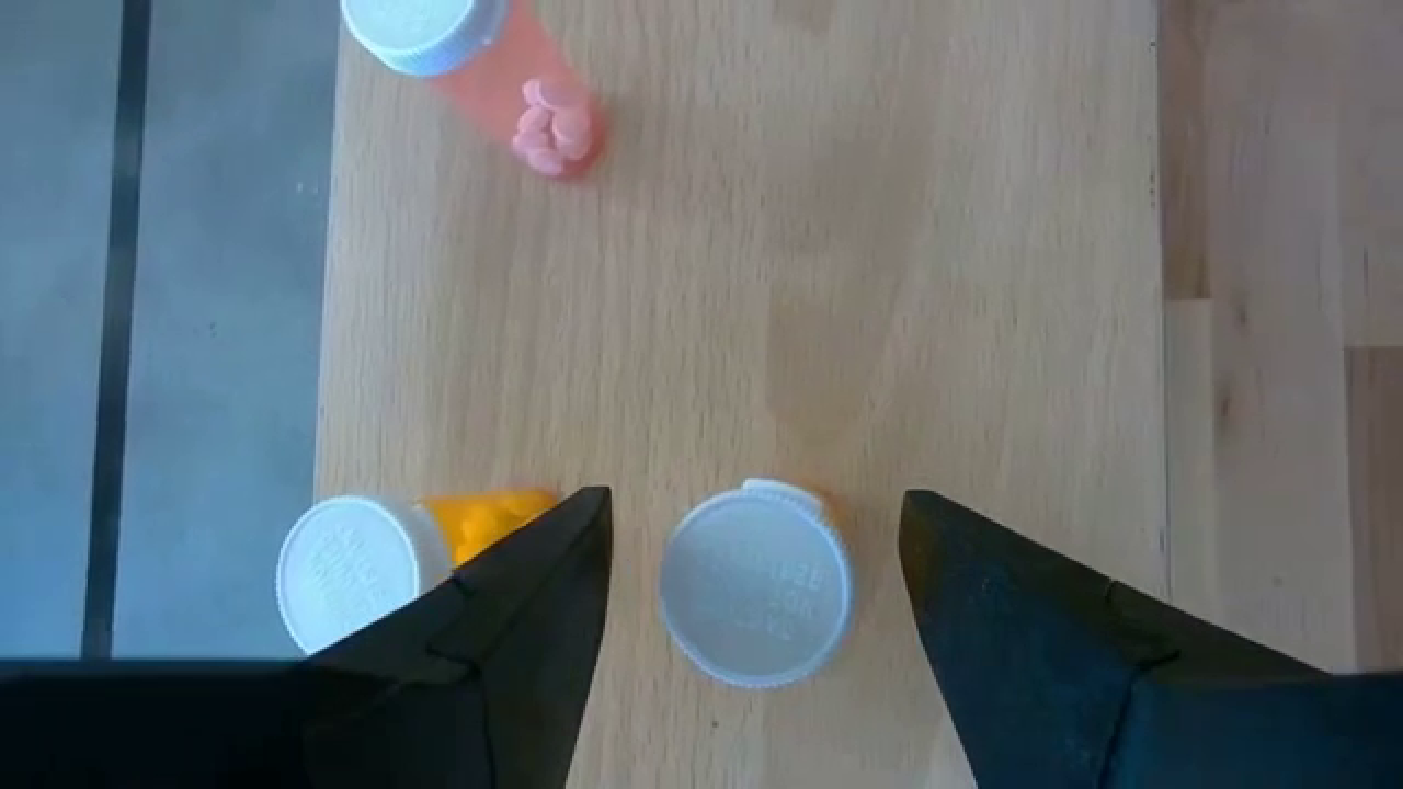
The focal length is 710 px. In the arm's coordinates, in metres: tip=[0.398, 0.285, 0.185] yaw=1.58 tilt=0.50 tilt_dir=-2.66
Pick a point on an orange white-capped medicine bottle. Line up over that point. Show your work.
Orange white-capped medicine bottle: pixel (474, 44)
Going straight down, the gripper lands at: (771, 524)
Gap right in the image: about -0.048 m
Gap up in the image: about 0.078 m
Image right, in the arm's axes = (cos(yaw), sin(yaw)) = (cos(1.58), sin(1.58)) = (-0.009, 1.000)
Image up, in the arm's axes = (-sin(yaw), cos(yaw)) = (-1.000, -0.009)
Move = gap right * image right + gap up * image up = -0.048 * (-0.009, 1.000) + 0.078 * (-1.000, -0.009) = (-0.078, -0.049) m
Goal = tip + move = (0.398, 0.285) + (-0.078, -0.049) = (0.320, 0.236) m
Length of the move = sqrt((-0.078)^2 + (-0.049)^2) = 0.092 m
Lined up to begin with (within 0.02 m)? 0.092 >= 0.02, so no
